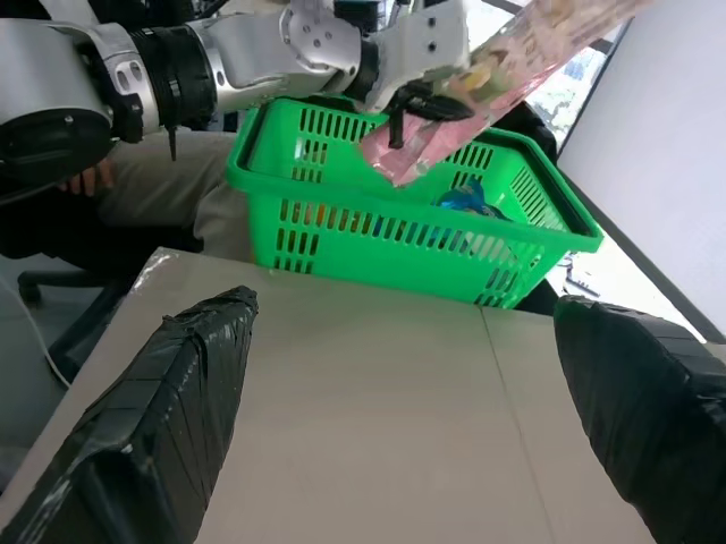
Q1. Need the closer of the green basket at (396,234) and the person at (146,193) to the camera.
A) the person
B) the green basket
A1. B

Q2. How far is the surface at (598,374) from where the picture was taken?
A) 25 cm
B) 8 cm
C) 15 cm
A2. B

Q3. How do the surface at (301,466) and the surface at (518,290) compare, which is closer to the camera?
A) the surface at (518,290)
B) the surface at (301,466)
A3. B

